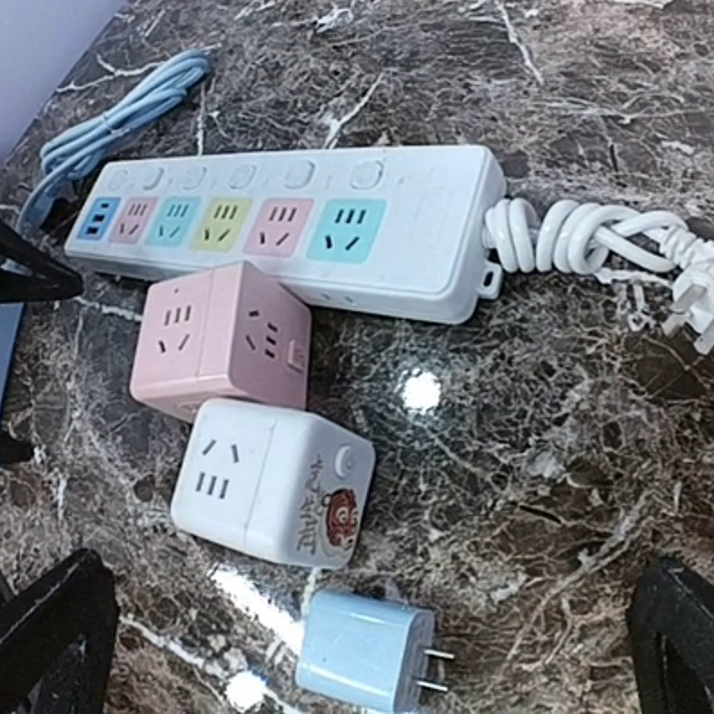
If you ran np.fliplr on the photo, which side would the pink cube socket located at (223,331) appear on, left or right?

right

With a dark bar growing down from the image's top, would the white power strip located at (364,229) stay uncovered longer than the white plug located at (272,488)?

no

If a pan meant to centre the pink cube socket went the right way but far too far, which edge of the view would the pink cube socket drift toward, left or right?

right

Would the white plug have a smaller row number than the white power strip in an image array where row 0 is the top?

no

